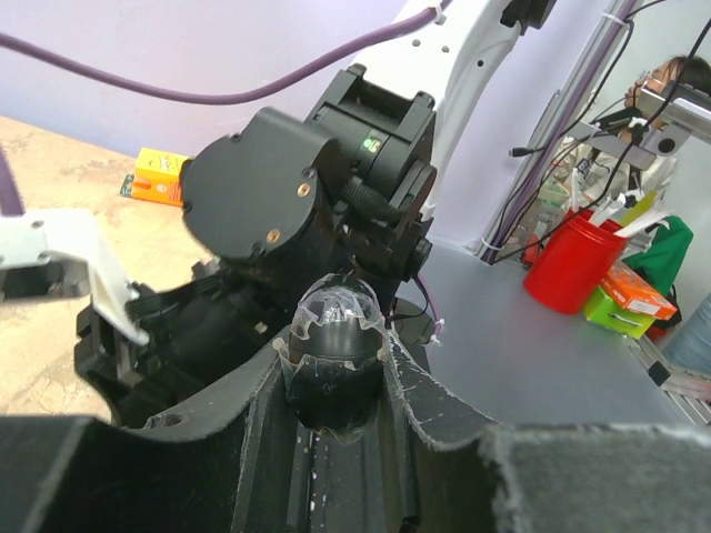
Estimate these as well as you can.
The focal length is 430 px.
I need to know which of the surface at (378, 170) and the surface at (617, 313) is farther from the camera.

surface at (617, 313)

What distance is there between the surface at (617, 313) and the surface at (33, 380) (centimetres)? A rough figure will do. Digits only.

77

Distance of the surface at (508, 39) from the lens (centimetres)? A rough figure will do. Digits only.

36

farther from camera: the surface at (33, 380) or the surface at (481, 309)?

surface at (481, 309)

